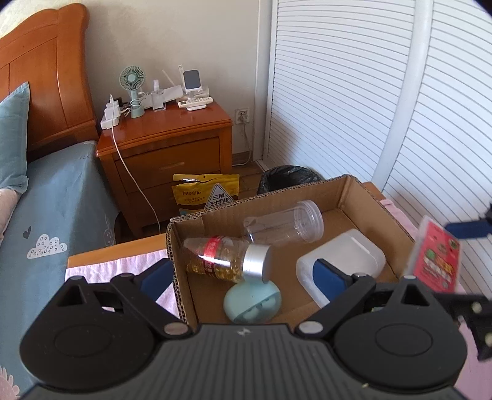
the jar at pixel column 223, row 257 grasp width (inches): 1.7
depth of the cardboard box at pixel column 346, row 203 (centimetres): 32.0
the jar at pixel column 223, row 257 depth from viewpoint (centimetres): 21.6
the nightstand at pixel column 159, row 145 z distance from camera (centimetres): 70.1
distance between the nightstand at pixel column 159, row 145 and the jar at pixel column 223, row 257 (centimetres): 60.3
